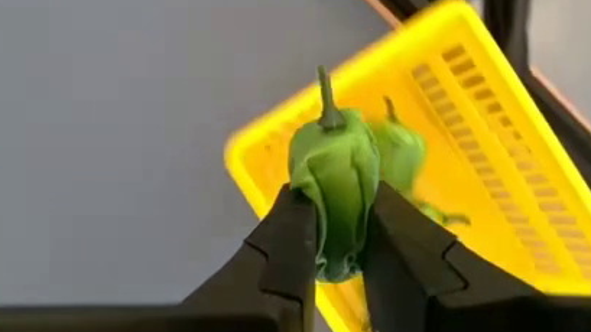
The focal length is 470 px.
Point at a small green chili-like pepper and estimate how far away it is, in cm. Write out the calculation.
Location: (333, 163)
Endpoints: (291, 174), (379, 174)
Span in pixels = 379 − 291 = 88 px
Actual span ≈ 1.8 cm
Depth = focal length × actual span ÷ span in pixels = 470 × 1.8 ÷ 88 = 9.6 cm
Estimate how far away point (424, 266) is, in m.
0.07
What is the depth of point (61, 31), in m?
0.21
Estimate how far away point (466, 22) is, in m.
0.18
